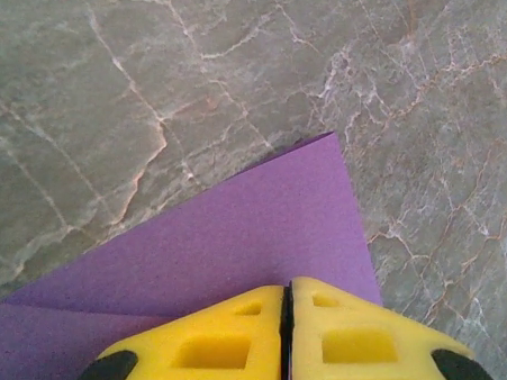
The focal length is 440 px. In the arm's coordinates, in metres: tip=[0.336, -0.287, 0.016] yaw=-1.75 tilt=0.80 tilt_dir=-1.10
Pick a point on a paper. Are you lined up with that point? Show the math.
Paper: pixel (281, 222)
Going straight down, the gripper lands at: (276, 298)
Offset right in the picture ~ 0.001 m
Offset up in the picture ~ 0.016 m
Picture right, in the arm's axes = (cos(yaw), sin(yaw)) = (cos(-1.75), sin(-1.75)) = (-0.178, -0.984)
Picture up, in the arm's axes = (-sin(yaw), cos(yaw)) = (0.984, -0.178)
Move = offset right * picture right + offset up * picture up = 0.001 * (-0.178, -0.984) + 0.016 * (0.984, -0.178) = (0.016, -0.004) m
Goal = tip + move = (0.336, -0.287) + (0.016, -0.004) = (0.352, -0.291) m
Distance to move = sqrt(0.016**2 + (-0.004)**2) = 0.016 m
Lined up (within 0.02 m)? 0.016 < 0.02, so yes
